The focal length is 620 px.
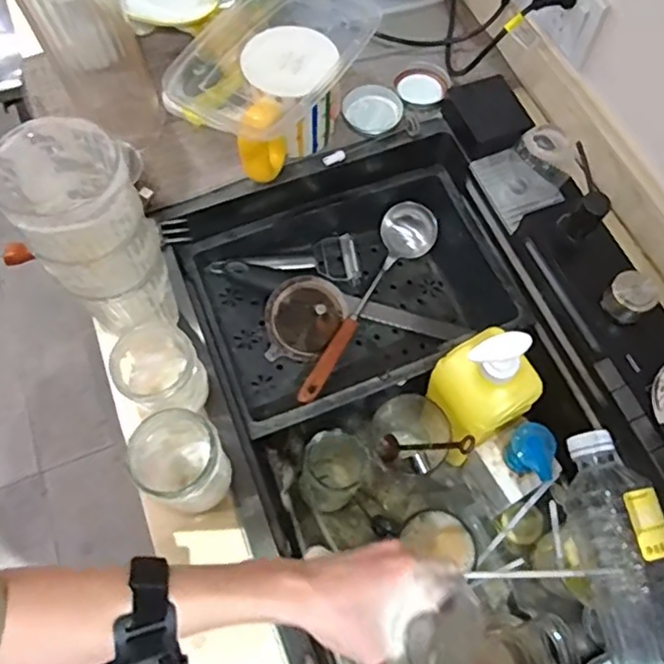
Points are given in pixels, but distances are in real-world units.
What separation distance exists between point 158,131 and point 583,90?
46.4 centimetres

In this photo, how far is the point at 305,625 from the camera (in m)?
0.429

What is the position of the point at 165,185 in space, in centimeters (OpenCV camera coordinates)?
(-17.6, -15.6, 66.4)

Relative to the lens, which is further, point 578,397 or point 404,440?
point 404,440

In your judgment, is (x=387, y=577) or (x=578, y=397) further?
(x=578, y=397)

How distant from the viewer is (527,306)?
0.665 metres

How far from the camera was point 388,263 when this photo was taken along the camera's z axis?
0.768m

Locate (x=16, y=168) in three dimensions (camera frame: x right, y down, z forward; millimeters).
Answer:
(-210, -109, 423)

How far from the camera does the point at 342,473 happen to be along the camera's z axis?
2.429 ft

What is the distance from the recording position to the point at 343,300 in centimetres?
69.9

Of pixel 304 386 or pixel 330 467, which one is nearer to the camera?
pixel 304 386

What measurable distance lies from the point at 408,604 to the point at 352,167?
494 millimetres

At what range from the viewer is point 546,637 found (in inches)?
26.53

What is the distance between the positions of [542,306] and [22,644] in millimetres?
528

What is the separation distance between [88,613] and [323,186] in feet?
1.669

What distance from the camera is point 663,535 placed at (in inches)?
20.41

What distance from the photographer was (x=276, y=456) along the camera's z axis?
749 mm

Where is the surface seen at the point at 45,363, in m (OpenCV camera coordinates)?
(-0.628, 0.066, 1.414)

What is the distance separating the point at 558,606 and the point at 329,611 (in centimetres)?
41.9

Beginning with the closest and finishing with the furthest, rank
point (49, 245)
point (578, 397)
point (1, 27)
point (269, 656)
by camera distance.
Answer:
point (49, 245)
point (269, 656)
point (578, 397)
point (1, 27)

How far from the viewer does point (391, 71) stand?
29.23 inches

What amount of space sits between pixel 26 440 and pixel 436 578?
1164mm

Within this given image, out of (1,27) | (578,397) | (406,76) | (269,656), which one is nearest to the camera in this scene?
(269,656)
